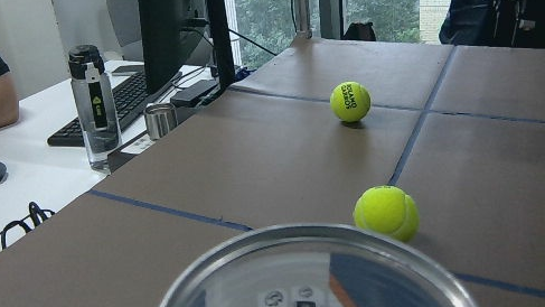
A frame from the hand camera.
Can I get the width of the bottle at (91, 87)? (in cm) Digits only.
6.5
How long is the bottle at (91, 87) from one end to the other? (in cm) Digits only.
22.2
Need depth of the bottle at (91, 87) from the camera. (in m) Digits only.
0.951
